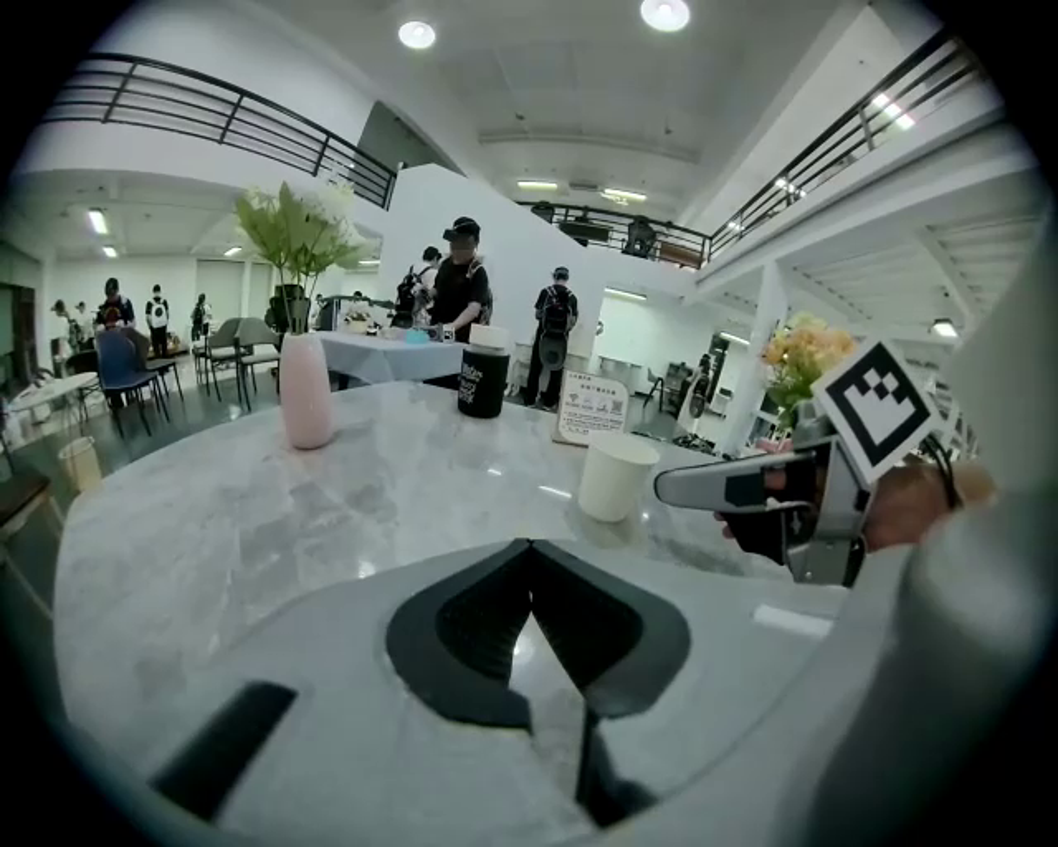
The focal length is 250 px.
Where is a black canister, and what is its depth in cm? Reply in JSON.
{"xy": [483, 378], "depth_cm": 40.6}
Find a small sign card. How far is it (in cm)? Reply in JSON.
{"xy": [592, 404], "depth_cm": 39.8}
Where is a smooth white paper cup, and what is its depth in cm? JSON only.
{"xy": [619, 464], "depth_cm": 20.8}
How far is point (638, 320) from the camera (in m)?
4.63
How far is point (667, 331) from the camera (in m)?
4.55
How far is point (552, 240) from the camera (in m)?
2.98
